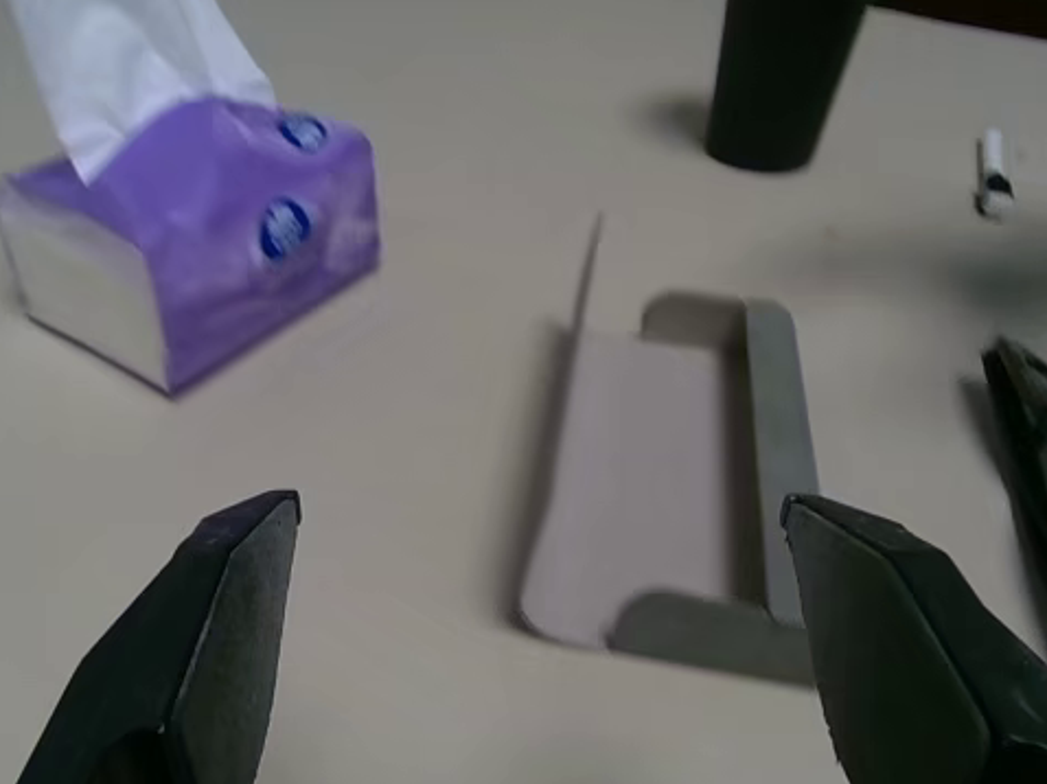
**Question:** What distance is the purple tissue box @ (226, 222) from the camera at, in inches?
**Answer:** ~12.1 inches

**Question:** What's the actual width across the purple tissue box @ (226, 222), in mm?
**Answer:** ~87 millimetres

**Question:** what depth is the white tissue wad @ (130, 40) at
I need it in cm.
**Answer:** ~30.6 centimetres

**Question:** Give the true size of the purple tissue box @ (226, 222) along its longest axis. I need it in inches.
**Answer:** ~5.9 inches

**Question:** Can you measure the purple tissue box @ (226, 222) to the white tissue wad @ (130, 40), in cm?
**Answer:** ~7.4 centimetres

